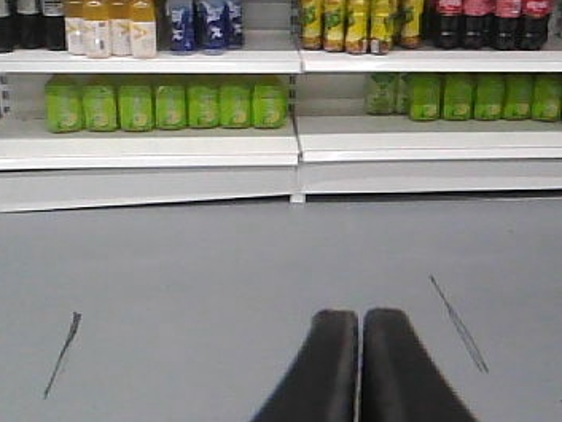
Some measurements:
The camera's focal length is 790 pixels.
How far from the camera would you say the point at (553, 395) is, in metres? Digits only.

1.59

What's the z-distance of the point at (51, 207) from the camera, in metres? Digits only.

2.35

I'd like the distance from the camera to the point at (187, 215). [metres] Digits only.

2.32

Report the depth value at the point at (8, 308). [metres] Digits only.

1.90

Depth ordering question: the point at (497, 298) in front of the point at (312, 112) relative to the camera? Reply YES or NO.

YES.

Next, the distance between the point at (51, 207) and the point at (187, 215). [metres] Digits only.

0.38

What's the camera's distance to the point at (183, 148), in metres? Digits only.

2.37

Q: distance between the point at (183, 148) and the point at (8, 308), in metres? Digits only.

0.70

